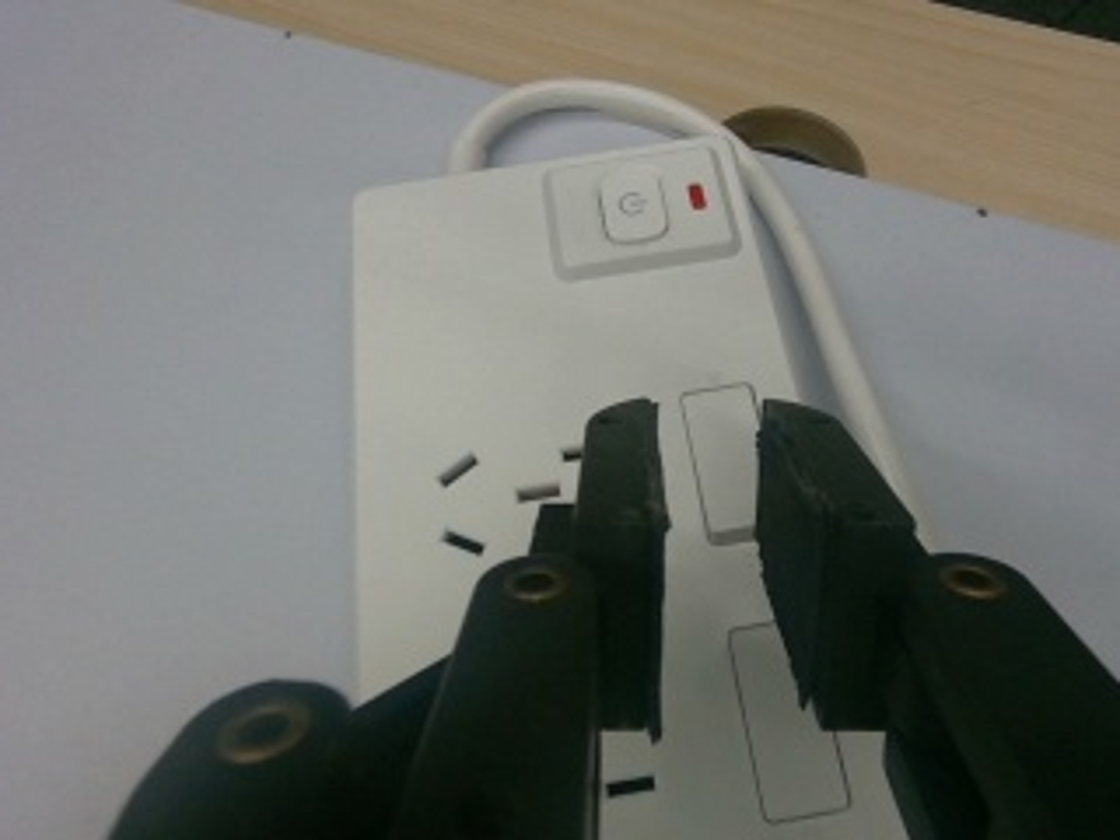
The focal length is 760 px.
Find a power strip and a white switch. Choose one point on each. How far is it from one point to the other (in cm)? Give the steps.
Power strip: pixel (561, 295), depth: about 15.4 cm
White switch: pixel (631, 204), depth: about 15.9 cm
Gap across the image: about 2.4 cm
Depth gap = 15.9 - 15.4 = 0.5 cm
Straight-line distance = sqrt(gap across the image^2 + depth gap^2) = sqrt(2.4^2 + 0.5^2) = 2.5 cm
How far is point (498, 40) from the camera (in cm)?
24.9
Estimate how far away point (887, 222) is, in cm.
18.7
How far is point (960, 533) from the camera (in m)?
0.157
